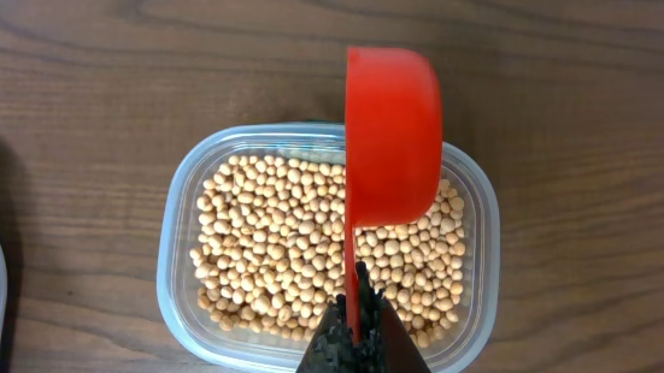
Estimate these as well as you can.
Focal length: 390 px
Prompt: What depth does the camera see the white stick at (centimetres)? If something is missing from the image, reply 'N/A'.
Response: N/A

